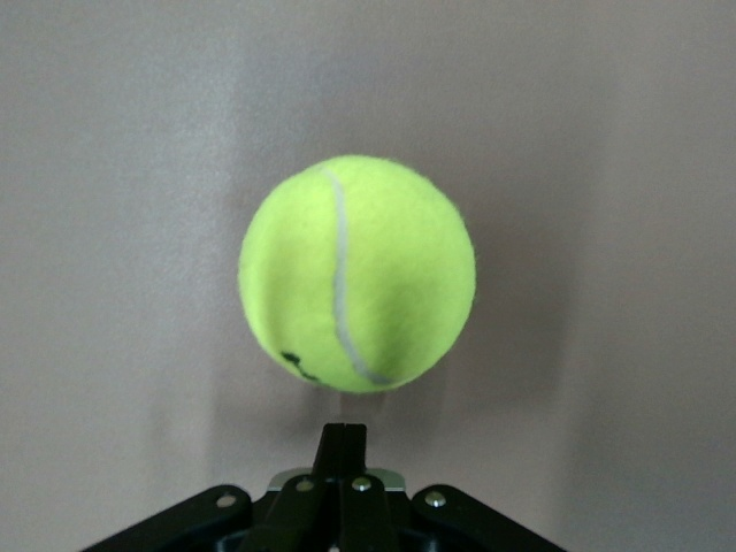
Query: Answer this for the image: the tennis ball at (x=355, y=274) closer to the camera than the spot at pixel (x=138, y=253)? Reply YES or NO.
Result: YES
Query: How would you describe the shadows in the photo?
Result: The shadows on the grey surface are soft and diffuse.
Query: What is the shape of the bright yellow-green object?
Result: Round, like a sphere
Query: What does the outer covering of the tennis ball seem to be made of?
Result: Fuzzy felt
